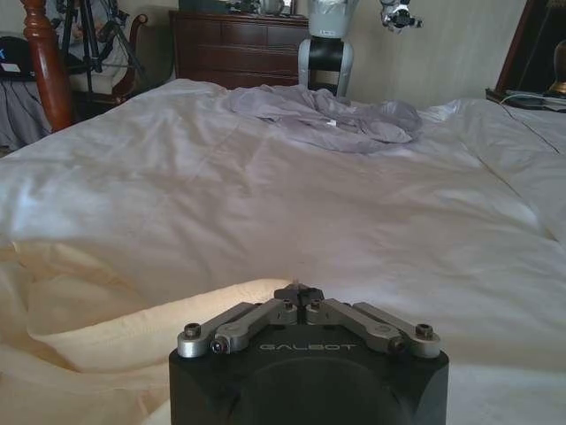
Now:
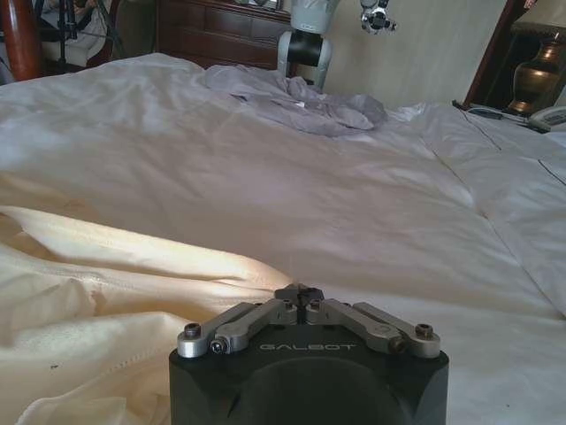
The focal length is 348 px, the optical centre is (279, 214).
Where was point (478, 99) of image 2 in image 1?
[511, 83]
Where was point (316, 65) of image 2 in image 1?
[338, 70]
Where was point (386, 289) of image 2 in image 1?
[464, 354]
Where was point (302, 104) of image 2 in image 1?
[334, 123]
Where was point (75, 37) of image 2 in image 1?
[100, 71]
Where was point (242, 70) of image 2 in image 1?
[267, 90]
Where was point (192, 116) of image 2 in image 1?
[223, 150]
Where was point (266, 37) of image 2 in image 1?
[283, 44]
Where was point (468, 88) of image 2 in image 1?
[499, 73]
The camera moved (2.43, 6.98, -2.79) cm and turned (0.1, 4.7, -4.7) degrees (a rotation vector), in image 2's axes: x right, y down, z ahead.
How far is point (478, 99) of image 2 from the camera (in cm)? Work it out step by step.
Match in image 1: (511, 83)
Lens distortion: small
Without the rotation = (511, 83) rotated by (-0.1, -4.7, 4.7) degrees = (481, 108)
Disparity in y = 108 - 99 = 9 px, too small to triangulate
Depth: about 304.3 cm
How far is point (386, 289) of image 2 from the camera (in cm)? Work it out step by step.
Match in image 1: (464, 354)
Lens distortion: small
Without the rotation = (464, 354) rotated by (-0.1, -4.7, 4.7) degrees = (418, 362)
Disparity in y = 362 - 289 = 73 px
Pixels from centre = 362 - 214 = 148 px
Depth = (focal length * move down - pixels from centre * move ahead) / disparity = (348 * 6.98 - 148 * (-2.79)) / 73 = (2429.04 - (-412.92)) / 73 = 2841.96 / 73 = 38.9 cm
